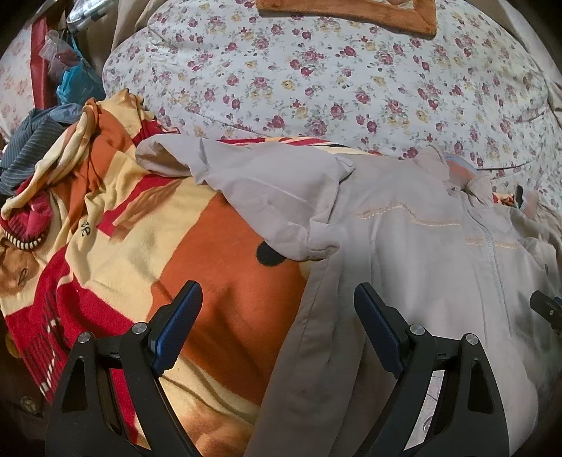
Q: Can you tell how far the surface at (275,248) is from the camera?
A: 17.6 cm
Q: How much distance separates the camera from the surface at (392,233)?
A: 16.1 cm
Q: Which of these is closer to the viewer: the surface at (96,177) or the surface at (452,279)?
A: the surface at (452,279)
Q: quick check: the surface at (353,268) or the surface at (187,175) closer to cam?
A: the surface at (353,268)
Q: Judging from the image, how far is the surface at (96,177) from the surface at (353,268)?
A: 39.6 cm
